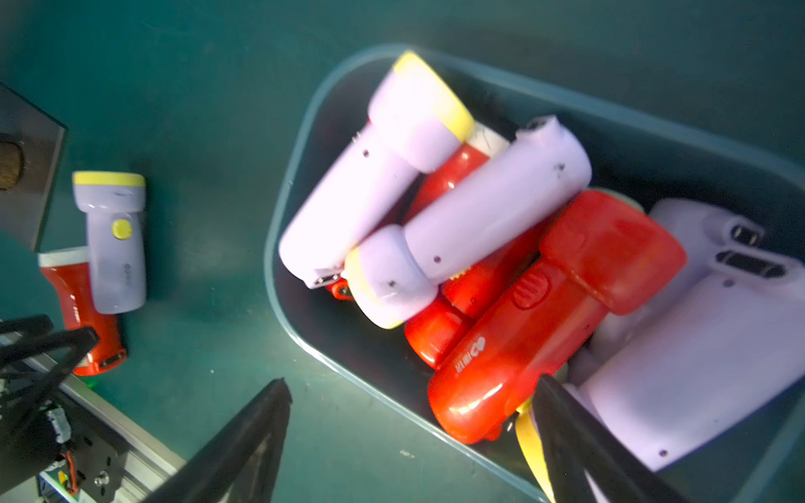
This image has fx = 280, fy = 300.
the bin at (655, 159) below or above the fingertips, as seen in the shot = above
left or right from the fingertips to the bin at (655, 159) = right
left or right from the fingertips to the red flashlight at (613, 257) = right
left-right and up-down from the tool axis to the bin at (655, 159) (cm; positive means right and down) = 11.2, -6.2
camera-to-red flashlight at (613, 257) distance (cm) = 11.1
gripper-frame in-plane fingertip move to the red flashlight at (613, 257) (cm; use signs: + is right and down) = 7.8, -3.4
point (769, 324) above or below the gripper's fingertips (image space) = above
